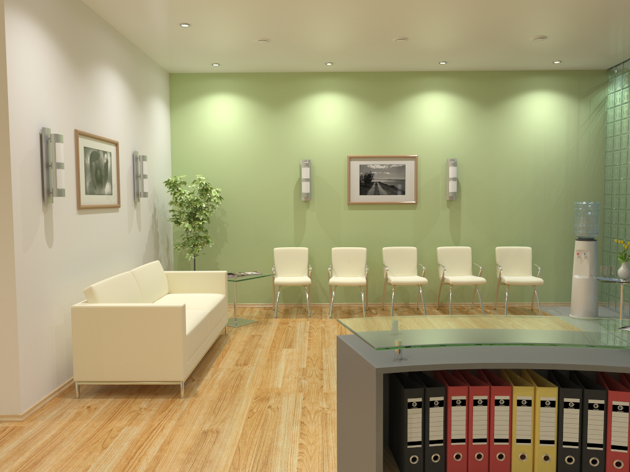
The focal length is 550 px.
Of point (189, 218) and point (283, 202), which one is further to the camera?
point (283, 202)

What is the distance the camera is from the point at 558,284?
26.0 feet

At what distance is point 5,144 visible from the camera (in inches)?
149

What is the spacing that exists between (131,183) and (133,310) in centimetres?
236

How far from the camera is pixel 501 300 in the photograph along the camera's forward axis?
7.94m

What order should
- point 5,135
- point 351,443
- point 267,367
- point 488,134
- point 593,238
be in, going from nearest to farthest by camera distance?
point 351,443
point 5,135
point 267,367
point 593,238
point 488,134

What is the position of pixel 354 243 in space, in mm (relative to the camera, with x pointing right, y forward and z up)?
(575, 7908, -111)

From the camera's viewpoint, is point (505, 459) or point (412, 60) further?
point (412, 60)

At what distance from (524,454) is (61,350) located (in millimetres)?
3931

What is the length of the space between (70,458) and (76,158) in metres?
2.56

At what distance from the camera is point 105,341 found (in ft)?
14.1

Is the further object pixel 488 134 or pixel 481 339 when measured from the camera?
pixel 488 134

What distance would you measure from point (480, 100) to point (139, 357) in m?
5.82

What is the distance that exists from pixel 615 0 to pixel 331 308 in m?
4.59

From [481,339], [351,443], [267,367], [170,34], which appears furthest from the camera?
[170,34]

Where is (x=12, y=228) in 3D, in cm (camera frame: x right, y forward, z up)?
(-210, 382, 5)

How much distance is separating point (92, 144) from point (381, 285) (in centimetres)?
442

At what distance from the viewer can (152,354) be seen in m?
4.30

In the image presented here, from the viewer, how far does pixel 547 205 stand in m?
7.85

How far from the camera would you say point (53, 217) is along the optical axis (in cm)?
438

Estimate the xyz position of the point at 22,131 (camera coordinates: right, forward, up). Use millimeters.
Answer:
(-2095, 3930, 747)

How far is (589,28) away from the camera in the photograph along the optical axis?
5.81 m

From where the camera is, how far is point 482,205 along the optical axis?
786cm
